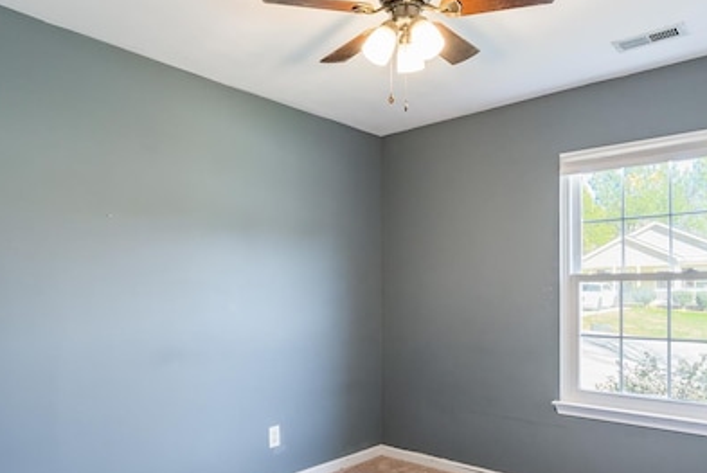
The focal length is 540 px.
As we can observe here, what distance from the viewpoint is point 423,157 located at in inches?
156

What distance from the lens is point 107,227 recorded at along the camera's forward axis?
107 inches

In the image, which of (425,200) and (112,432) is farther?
(425,200)

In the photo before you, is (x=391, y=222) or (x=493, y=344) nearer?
(x=493, y=344)

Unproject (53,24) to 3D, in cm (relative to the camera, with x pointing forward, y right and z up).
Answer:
(262, -134, 93)

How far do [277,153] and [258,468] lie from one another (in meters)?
1.94

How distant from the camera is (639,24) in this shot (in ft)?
8.10

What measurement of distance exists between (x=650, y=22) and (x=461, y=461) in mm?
2749

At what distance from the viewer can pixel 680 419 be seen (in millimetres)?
2617

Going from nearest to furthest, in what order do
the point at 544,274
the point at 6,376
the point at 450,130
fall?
the point at 6,376 < the point at 544,274 < the point at 450,130

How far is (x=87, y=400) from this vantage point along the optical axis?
2.54 meters

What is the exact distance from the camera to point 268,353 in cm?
333

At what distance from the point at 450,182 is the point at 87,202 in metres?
2.23

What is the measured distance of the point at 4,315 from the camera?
234cm

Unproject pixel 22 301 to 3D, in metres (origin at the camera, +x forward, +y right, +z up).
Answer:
(2.40, -1.42, -0.29)

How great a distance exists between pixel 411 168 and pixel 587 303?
1.59m

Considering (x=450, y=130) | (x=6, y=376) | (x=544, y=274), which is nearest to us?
(x=6, y=376)

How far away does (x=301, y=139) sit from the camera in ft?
12.1

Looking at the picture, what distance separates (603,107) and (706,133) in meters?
0.57

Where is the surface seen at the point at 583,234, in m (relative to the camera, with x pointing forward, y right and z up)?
(3.18, 1.37, 0.00)

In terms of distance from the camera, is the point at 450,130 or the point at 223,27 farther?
the point at 450,130

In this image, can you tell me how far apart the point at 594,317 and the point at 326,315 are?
1714 millimetres

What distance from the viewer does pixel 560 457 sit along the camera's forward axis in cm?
305
